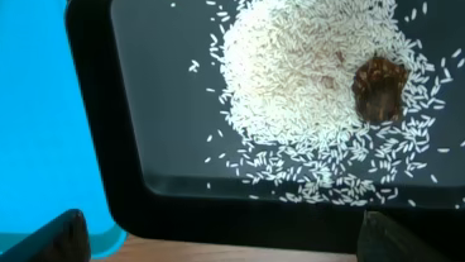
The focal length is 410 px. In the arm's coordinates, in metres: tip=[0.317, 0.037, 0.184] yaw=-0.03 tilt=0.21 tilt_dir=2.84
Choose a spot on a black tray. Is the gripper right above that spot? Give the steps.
Black tray: at (137, 36)
Going straight down, the gripper lands at: (281, 34)
Offset right in the picture ≈ -0.101 m
Offset up in the picture ≈ -0.007 m
Picture right, in the arm's axes = (cos(yaw), sin(yaw)) = (cos(-0.03), sin(-0.03)) = (1.000, -0.030)
Picture up, in the arm's axes = (-sin(yaw), cos(yaw)) = (0.030, 1.000)
Move = offset right * picture right + offset up * picture up = -0.101 * (1.000, -0.030) + (-0.007) * (0.030, 1.000) = (-0.101, -0.004) m
New position = tip + move = (0.317, 0.037) + (-0.101, -0.004) = (0.216, 0.033) m
Length of the move = sqrt((-0.101)^2 + (-0.004)^2) = 0.101 m
Lined up (within 0.02 m)? 0.101 >= 0.02, so no
